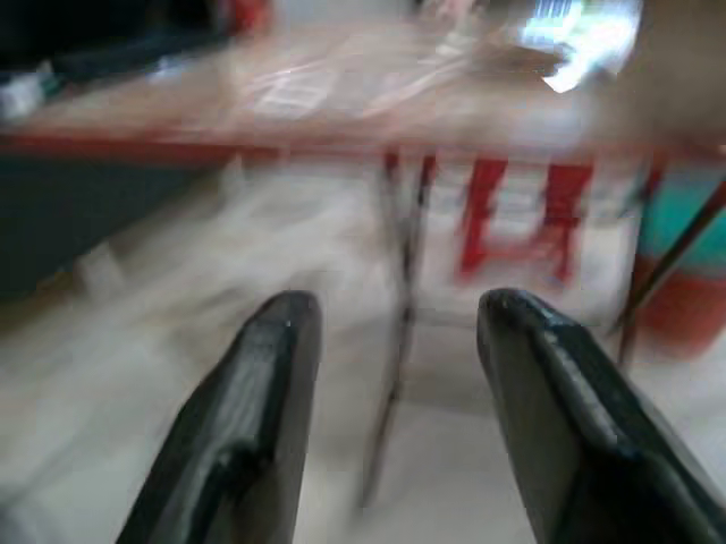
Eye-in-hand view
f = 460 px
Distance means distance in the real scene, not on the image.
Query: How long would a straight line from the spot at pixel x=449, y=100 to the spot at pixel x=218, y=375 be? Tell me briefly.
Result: I get 12.7 inches.
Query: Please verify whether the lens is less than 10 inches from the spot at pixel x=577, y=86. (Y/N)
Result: N
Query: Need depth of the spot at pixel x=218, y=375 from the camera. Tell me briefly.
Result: Somewhere near 2.6 inches.
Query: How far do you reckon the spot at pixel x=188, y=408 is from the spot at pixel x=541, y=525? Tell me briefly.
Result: Approximately 2.3 inches.
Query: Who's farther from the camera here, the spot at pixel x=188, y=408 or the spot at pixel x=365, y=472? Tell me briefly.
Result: The spot at pixel x=365, y=472 is deeper.
